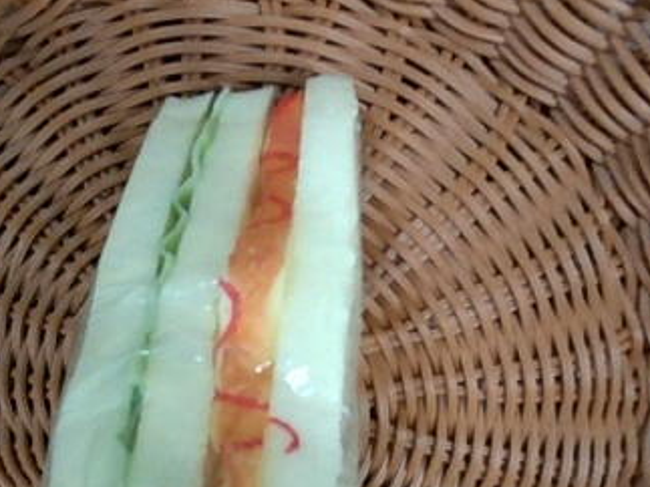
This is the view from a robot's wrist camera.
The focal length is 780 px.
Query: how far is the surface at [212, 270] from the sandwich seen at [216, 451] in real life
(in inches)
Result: 1.4
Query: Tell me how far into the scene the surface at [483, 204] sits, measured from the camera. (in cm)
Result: 20.0
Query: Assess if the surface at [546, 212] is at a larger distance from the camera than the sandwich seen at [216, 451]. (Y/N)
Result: Y
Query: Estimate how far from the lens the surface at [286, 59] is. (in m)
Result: 0.199
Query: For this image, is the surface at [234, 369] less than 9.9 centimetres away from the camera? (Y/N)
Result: N
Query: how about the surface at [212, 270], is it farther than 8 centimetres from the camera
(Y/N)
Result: Y
